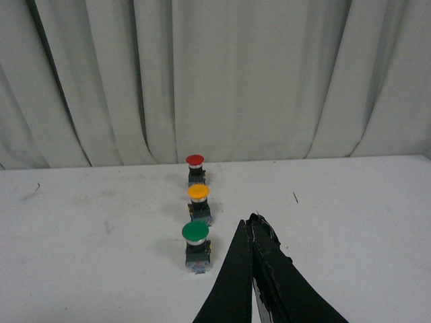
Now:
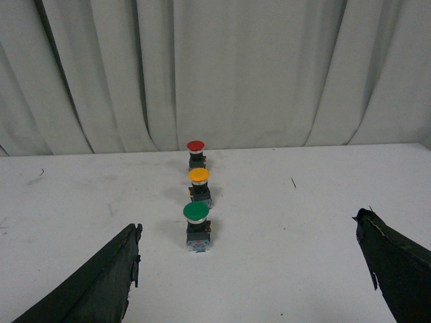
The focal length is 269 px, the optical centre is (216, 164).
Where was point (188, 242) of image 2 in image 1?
[187, 263]
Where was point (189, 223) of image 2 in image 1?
[188, 244]
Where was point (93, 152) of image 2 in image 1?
[90, 165]
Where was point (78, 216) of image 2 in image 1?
[73, 234]
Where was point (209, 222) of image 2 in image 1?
[208, 242]
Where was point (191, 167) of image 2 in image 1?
[190, 181]
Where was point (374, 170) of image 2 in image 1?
[377, 184]
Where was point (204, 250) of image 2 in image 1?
[203, 272]
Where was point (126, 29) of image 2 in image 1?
[124, 42]
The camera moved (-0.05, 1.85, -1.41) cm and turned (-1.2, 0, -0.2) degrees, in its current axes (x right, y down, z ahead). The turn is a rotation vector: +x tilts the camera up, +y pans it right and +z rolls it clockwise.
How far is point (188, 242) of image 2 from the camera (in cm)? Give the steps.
Match in image 1: (187, 263)
Lens distortion: small
With the camera's turn undone = (187, 263) rotated by (1.2, 0, 0.2) degrees = (187, 257)
Parallax in y = 257 − 242 = 15 px
Pixels from centre = 257 − 164 = 93 px
Depth = (focal length × move down − pixels from centre × move ahead) ÷ parallax = (269 × 1.85 − 93 × (-1.41)) ÷ 15 = (497.65 − (-131.13)) ÷ 15 = 628.78 ÷ 15 = 41.9 cm
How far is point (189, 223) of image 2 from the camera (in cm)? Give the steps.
Match in image 1: (188, 244)
Lens distortion: small
With the camera's turn undone = (188, 244) rotated by (1.2, 0, 0.2) degrees = (188, 238)
Parallax in y = 238 − 223 = 15 px
Pixels from centre = 238 − 164 = 74 px
Depth = (focal length × move down − pixels from centre × move ahead) ÷ parallax = (269 × 1.85 − 74 × (-1.41)) ÷ 15 = (497.65 − (-104.34)) ÷ 15 = 601.99 ÷ 15 = 40.1 cm
